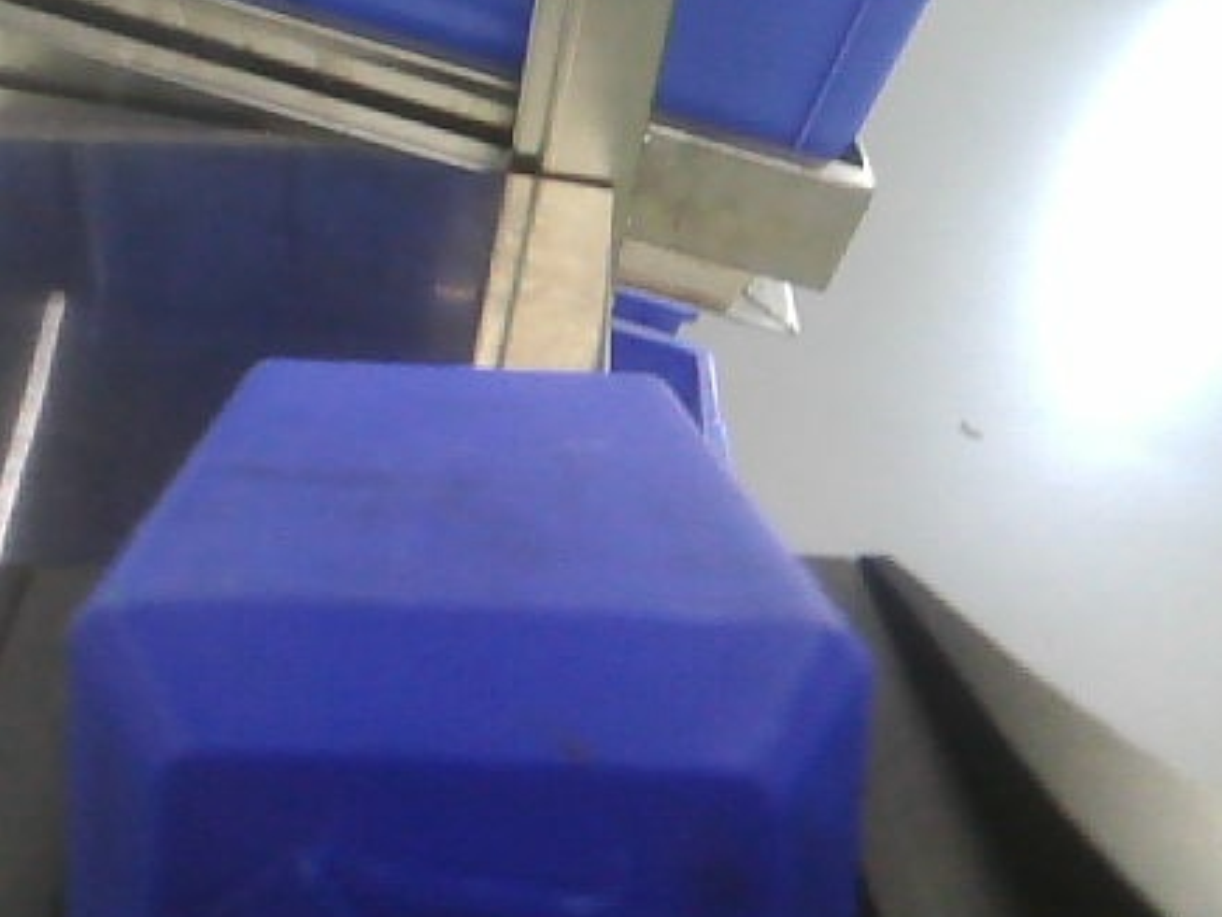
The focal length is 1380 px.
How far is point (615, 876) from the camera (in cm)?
6.6
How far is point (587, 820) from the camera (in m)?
0.066
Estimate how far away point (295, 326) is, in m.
0.553
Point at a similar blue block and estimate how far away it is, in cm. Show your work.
Location: (455, 657)
Edges: (77, 678), (867, 678)
Span in pixels = 867 − 77 = 790 px
True span ≈ 4.0 cm
Distance from the camera = focal length × true span ÷ span in pixels = 1380 × 4.0 ÷ 790 = 7.0 cm
